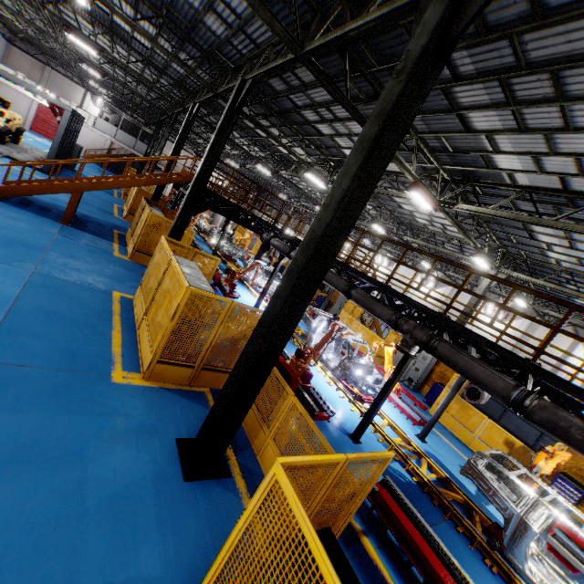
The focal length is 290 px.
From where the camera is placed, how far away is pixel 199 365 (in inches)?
262

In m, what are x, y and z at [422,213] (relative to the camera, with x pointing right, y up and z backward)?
(7.90, 4.79, -17.73)

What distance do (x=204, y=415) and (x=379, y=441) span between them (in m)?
5.54

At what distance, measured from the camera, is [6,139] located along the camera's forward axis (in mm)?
19609

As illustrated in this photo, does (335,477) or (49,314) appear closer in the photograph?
(335,477)

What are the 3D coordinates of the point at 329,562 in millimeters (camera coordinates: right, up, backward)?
(258, -1844, -1990)

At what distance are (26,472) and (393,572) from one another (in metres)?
5.72

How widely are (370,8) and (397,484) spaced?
1030 centimetres

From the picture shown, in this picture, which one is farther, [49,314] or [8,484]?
[49,314]

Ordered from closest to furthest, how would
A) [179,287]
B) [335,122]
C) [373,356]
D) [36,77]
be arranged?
[179,287] → [335,122] → [373,356] → [36,77]

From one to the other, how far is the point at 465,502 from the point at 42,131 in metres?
54.8

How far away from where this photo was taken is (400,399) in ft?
41.8

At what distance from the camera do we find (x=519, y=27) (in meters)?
5.11

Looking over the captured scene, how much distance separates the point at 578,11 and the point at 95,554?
978 centimetres

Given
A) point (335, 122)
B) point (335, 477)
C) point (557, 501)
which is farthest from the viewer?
point (335, 122)

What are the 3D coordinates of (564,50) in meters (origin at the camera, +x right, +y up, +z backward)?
(4.79, 4.24, -5.13)

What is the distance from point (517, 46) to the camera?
5.46 metres

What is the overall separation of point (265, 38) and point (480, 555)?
15.1 m

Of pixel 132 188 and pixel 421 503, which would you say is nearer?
pixel 421 503

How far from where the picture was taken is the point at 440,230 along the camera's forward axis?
63.2 feet

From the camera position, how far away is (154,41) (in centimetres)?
1148

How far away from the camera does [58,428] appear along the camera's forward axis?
4.28 metres

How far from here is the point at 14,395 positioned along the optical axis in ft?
14.4
